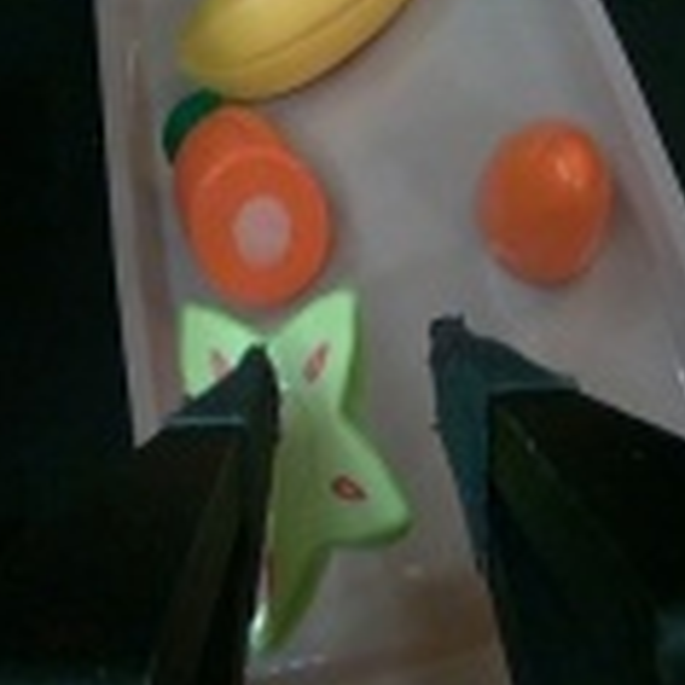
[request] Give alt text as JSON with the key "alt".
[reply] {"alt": "A robot gripper reaching over a pale tray of colourful toy food"}
[request] distance from camera to the surface at (322, 107)? (Unit: centimeters) Format: JSON
[reply] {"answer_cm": 27.0}
[request] Depth ordering question: the surface at (182, 8) in front of the point at (629, 130) relative to the camera? Format: JSON
[reply] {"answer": false}
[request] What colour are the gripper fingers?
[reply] Dark, nearly black
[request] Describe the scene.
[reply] A pale tray holds several toy-like food pieces, including a green star-shaped slice, an orange carrot-like piece, a rounded orange item and part of a yellow one. Two dark gripper fingers reach in from the bottom of the view. The surroundings are very dark.
